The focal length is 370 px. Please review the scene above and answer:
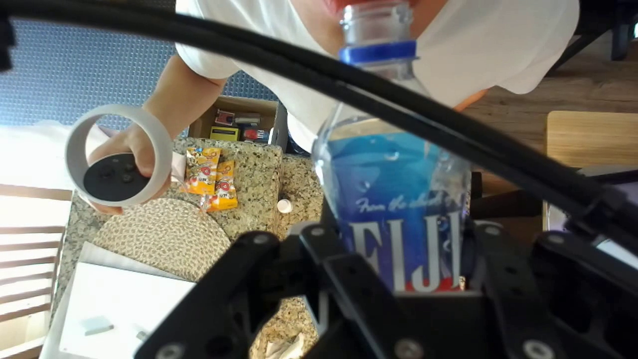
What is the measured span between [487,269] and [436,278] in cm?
3.6

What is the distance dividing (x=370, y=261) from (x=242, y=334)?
2.18 inches

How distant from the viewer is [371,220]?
0.13 metres

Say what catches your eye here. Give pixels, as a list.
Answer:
- clear plastic FIJI bottle [389,169]

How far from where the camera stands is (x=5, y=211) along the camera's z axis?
0.93m

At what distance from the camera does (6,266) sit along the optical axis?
35.41 inches

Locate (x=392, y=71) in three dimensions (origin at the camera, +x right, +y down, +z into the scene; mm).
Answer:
(27, -41, 137)

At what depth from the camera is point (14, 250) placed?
90.7cm

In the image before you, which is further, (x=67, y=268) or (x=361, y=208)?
(x=67, y=268)

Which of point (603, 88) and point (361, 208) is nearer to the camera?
point (361, 208)

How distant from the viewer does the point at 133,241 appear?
0.84 metres

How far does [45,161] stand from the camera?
643mm

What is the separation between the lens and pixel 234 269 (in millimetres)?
104

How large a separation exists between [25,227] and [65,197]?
11.5 cm

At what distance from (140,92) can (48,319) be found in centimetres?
130.1

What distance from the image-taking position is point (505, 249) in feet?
0.37

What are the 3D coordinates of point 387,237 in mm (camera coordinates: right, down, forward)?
(24, 20, 131)

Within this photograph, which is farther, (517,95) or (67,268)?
(517,95)
